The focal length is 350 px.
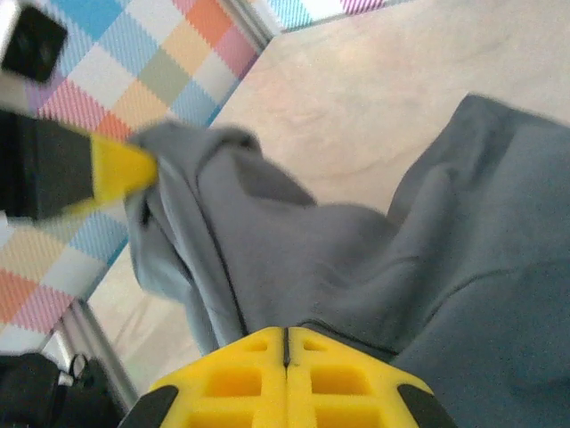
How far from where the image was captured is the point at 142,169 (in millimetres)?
210

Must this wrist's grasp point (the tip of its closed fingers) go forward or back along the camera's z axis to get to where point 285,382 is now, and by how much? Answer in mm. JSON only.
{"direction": "back", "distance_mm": 29}

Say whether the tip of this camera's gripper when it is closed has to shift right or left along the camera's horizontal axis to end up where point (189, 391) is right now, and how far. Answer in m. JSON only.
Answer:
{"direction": "left", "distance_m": 0.018}

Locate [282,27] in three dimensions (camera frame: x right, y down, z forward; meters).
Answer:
(0.004, -0.429, 0.795)

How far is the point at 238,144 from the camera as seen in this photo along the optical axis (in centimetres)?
23.5

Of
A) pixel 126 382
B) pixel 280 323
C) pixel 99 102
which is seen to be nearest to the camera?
pixel 280 323

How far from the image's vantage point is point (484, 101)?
33.4cm

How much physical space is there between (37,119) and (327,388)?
0.20m

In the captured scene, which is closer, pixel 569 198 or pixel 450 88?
pixel 569 198

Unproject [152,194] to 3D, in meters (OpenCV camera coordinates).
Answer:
(-0.076, -0.012, 0.208)

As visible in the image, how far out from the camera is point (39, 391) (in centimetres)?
38.6

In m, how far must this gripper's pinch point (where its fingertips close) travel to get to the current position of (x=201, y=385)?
0.03

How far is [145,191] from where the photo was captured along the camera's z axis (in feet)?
0.69

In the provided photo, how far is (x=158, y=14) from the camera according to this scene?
0.70 meters

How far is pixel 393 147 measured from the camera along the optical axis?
1.300 ft

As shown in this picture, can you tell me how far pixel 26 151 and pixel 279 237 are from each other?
14.7 cm

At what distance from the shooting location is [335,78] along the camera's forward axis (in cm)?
54.0

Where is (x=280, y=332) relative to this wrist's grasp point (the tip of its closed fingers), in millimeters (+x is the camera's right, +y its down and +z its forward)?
(-2, -6, -6)

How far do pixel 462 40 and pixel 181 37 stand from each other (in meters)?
0.57

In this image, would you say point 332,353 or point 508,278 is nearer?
point 332,353

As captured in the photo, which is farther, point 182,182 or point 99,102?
point 99,102

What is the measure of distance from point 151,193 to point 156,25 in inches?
25.39

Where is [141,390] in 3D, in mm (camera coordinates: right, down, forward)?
(-177, 222, 440)

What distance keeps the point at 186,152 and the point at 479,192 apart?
225mm

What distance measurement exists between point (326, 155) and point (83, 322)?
0.52 m

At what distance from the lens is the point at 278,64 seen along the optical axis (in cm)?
68.6

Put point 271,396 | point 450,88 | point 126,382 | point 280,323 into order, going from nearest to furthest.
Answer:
point 271,396, point 280,323, point 450,88, point 126,382
